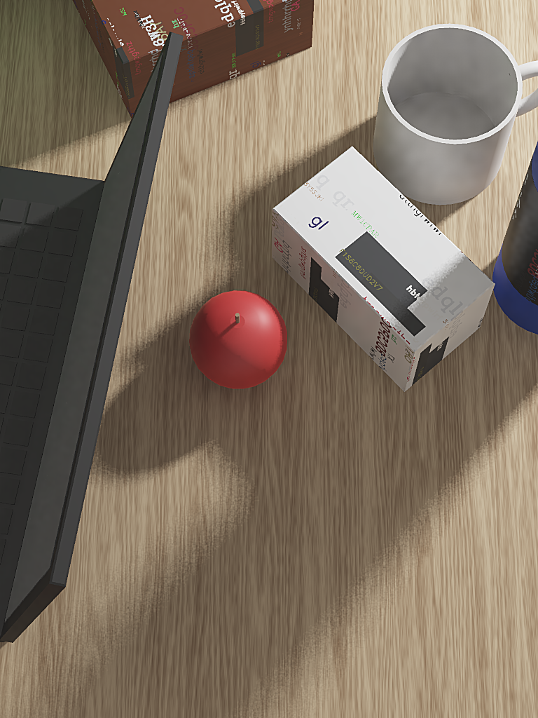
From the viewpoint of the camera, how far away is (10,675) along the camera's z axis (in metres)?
0.850

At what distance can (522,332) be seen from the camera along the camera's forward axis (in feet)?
3.065

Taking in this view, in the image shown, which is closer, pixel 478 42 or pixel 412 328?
pixel 412 328

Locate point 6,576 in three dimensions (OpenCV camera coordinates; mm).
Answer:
(-158, 131, 860)

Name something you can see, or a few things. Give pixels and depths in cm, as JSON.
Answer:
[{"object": "box", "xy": [379, 268], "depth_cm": 87.5}]

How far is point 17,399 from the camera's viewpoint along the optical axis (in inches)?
35.51

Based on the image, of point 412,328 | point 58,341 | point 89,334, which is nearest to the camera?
point 89,334

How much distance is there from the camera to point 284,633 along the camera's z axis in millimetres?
860

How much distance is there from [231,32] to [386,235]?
0.186m

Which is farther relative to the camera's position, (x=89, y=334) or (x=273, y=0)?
(x=273, y=0)

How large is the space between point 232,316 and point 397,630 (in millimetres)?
214

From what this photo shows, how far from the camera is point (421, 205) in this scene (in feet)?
3.180

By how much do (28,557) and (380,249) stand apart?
0.923 ft

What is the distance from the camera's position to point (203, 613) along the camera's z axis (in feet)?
2.836

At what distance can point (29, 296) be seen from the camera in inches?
36.56

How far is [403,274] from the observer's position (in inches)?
34.38

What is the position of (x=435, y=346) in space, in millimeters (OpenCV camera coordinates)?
(103, -8, 884)

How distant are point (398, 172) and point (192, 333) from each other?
0.601ft
